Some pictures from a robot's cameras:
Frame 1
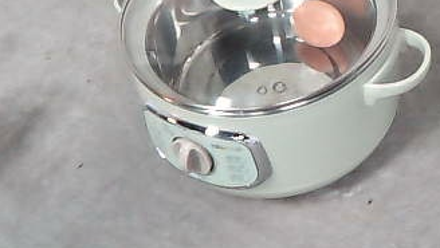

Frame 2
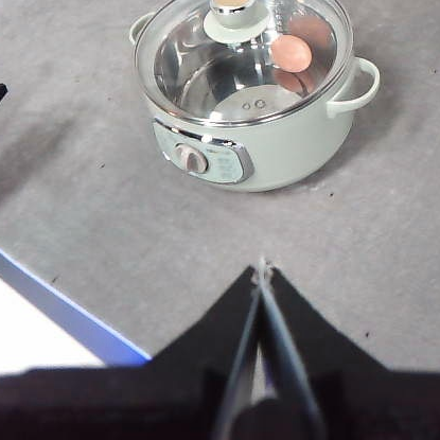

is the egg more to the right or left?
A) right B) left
A) right
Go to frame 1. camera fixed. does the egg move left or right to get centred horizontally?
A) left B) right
A) left
